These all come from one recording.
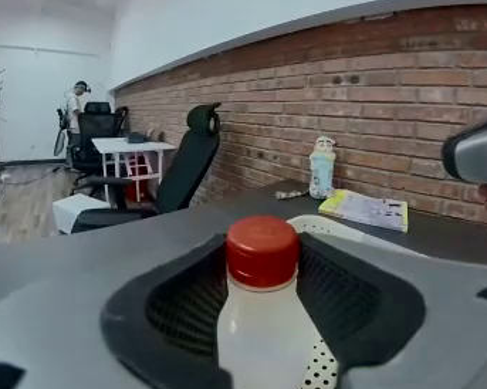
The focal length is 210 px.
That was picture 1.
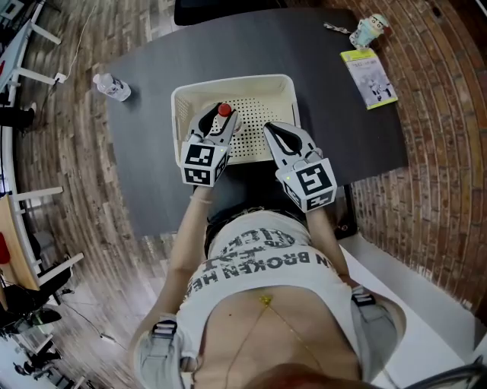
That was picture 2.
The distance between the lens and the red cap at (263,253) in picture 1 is 9.3 centimeters.
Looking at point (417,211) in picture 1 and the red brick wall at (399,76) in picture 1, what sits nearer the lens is the red brick wall at (399,76) in picture 1.
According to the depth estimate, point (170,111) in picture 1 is 177.0 centimeters from the camera.
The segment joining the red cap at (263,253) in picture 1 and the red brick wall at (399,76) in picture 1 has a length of 78.4 centimeters.
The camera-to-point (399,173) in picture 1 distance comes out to 63.7 centimeters.
